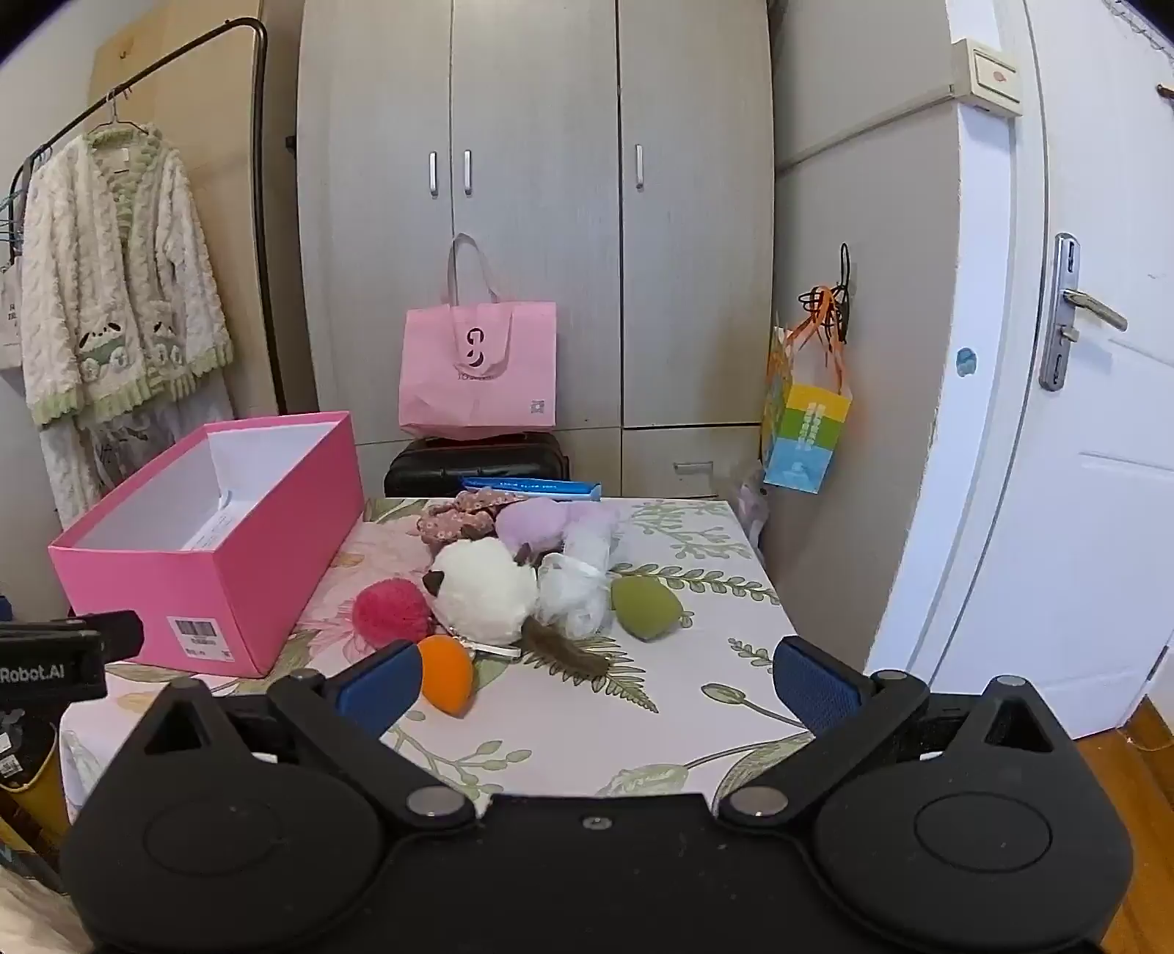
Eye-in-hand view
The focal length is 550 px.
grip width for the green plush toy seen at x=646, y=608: 0.053 m
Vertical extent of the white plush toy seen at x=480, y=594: 0.067 m
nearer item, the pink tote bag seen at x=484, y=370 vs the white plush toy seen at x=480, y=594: the white plush toy
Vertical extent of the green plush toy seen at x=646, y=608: 0.037 m
